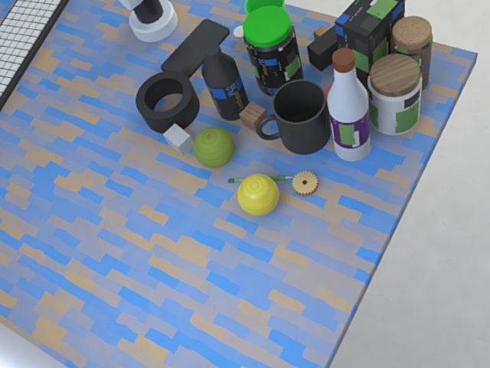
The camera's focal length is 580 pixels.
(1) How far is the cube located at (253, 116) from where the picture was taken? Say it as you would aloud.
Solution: One hundred one centimetres
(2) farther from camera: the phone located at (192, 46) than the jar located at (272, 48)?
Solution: Yes
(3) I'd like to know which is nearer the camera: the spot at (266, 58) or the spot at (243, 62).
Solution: The spot at (266, 58)
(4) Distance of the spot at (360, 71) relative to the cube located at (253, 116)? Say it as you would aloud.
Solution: Twenty centimetres
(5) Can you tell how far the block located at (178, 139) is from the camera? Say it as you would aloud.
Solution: One hundred three centimetres
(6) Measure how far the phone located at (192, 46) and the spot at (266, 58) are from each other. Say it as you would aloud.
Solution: Twenty-five centimetres
